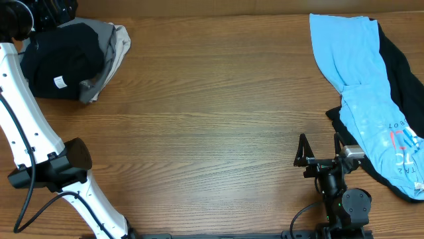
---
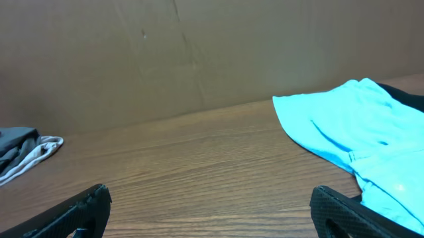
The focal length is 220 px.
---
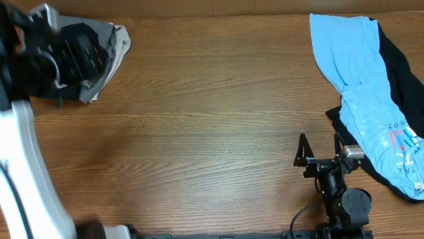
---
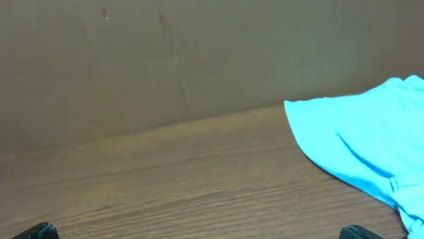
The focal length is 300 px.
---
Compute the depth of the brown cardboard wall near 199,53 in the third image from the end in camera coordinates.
About 57.8 cm
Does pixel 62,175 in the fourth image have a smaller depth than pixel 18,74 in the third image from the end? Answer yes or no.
Yes
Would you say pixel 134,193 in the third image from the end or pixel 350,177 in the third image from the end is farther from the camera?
Pixel 134,193 in the third image from the end
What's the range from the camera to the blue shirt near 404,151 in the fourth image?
About 38.3 cm
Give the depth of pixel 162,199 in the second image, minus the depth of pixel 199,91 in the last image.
-26.8 cm
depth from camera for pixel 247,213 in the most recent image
About 36.0 cm
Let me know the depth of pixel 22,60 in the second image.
About 60.8 cm
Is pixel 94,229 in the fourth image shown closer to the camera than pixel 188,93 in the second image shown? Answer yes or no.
Yes
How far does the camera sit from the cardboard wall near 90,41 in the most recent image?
About 57.8 cm
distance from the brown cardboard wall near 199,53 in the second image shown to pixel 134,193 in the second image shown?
About 38.1 cm
